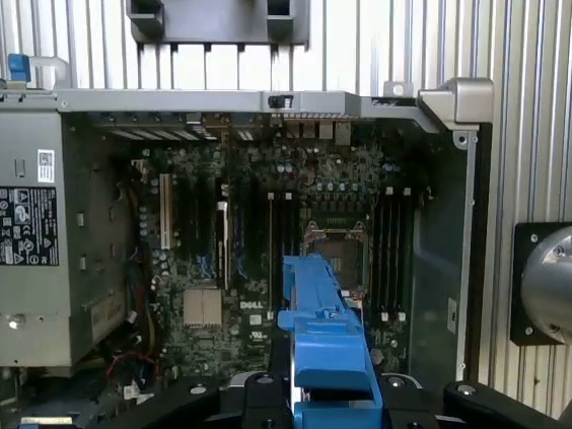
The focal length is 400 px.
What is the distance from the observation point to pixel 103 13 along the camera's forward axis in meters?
0.472

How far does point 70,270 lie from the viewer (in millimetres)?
329

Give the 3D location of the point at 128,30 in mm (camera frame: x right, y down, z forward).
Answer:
(-184, -214, 474)

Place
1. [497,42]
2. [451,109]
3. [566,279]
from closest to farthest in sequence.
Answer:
[451,109] → [566,279] → [497,42]

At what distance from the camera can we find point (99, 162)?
0.383 metres

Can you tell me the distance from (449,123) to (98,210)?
12.77 inches

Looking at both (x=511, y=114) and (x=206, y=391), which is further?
(x=511, y=114)

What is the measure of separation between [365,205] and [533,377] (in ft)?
1.102

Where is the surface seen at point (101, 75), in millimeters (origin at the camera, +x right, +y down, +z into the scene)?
(-216, -163, 474)

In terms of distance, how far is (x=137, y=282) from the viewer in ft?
1.329

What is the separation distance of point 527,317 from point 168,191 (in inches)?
18.79

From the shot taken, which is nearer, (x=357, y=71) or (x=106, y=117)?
(x=106, y=117)

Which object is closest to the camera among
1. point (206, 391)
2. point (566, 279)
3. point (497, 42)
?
point (206, 391)

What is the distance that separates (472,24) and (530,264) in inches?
11.91

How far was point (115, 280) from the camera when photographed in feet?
1.389

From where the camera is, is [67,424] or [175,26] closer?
[67,424]

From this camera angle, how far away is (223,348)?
485 millimetres

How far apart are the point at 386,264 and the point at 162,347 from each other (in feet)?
0.953

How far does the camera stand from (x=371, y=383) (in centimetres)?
10.7

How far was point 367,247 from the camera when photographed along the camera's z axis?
0.478m

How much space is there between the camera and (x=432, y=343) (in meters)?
0.417

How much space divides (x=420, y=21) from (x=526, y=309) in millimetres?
383

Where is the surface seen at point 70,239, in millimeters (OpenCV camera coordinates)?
(-179, 21, 330)
